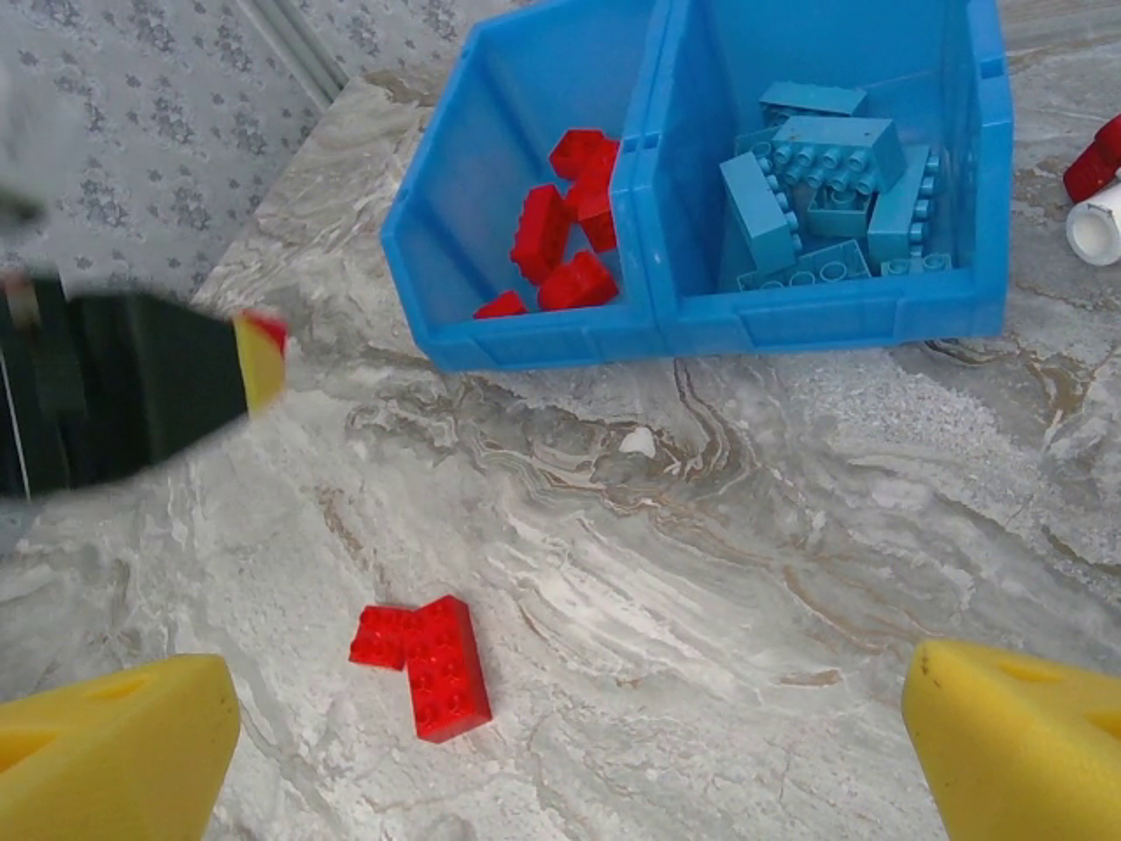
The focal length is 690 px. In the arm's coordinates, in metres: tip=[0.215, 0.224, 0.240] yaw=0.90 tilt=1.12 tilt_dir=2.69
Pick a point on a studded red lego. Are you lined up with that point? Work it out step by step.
Studded red lego: pixel (442, 656)
Where the gripper would land if lowered straight down: (815, 826)
Offset right in the image ≈ -0.161 m
Offset up in the image ≈ 0.080 m
Image right, in the arm's axes = (cos(yaw), sin(yaw)) = (cos(0.90), sin(0.90)) = (0.622, 0.783)
Image up, in the arm's axes = (-sin(yaw), cos(yaw)) = (-0.783, 0.622)
Move = offset right × image right + offset up × image up = -0.161 × (0.622, 0.783) + 0.080 × (-0.783, 0.622) = (-0.163, -0.076) m
New position = tip + move = (0.215, 0.224) + (-0.163, -0.076) = (0.052, 0.148) m
Length of the move = √((-0.163)² + (-0.076)²) = 0.180 m
Lined up (within 0.02 m)? 0.180 ≥ 0.02, so no
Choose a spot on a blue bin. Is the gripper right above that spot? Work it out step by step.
Blue bin: pixel (668, 74)
Where the gripper would land if lowered straight down: (815, 826)
Offset right in the image ≈ 0.017 m, ignoring height (the point only appears left of the landing spot because of the viewpoint)
Offset up in the image ≈ 0.326 m
Image right, in the arm's axes = (cos(yaw), sin(yaw)) = (cos(0.90), sin(0.90)) = (0.622, 0.783)
Image up, in the arm's axes = (-sin(yaw), cos(yaw)) = (-0.783, 0.622)
Move = offset right × image right + offset up × image up = 0.017 × (0.622, 0.783) + 0.326 × (-0.783, 0.622) = (-0.245, 0.216) m
New position = tip + move = (0.215, 0.224) + (-0.245, 0.216) = (-0.030, 0.440) m
Length of the move = √((-0.245)² + 0.216²) = 0.327 m
Lined up (within 0.02 m)? 0.327 ≥ 0.02, so no
